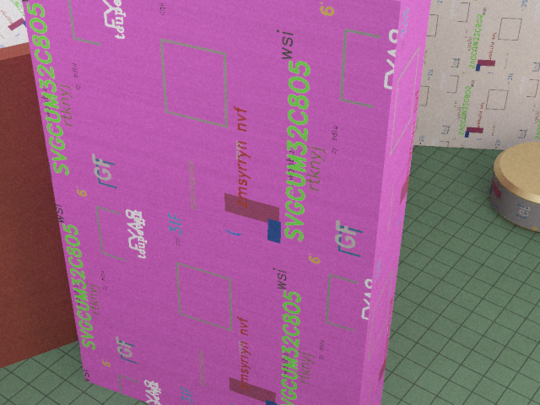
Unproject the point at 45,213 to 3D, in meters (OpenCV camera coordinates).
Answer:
(-0.136, 0.006, 0.563)

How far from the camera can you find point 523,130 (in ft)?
2.643

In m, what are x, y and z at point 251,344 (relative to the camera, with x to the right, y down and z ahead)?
(-0.010, 0.079, 0.518)

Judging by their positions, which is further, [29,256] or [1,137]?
[29,256]

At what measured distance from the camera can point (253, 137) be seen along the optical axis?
1.421ft

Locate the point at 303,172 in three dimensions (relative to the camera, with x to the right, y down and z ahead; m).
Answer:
(0.015, -0.014, 0.433)

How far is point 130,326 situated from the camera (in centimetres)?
55.4

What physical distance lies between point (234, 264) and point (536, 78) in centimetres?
39.7

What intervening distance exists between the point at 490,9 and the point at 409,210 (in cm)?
17.1

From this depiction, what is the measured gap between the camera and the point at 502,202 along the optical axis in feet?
2.410

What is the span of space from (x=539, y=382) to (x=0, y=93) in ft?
1.252

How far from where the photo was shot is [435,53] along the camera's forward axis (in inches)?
30.23

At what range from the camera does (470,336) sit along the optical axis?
2.107ft

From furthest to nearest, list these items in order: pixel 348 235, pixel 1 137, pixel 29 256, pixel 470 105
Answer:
pixel 470 105
pixel 29 256
pixel 1 137
pixel 348 235

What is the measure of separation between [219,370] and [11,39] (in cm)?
25.4

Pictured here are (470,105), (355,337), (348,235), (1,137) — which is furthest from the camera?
(470,105)

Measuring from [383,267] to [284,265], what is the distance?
0.050 meters

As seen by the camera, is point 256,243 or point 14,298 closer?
point 256,243

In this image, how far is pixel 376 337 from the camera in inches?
19.99

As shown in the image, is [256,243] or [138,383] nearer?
[256,243]

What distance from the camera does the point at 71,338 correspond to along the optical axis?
0.631 metres

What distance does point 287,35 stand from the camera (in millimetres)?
394

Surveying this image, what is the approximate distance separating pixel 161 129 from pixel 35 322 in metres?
0.216
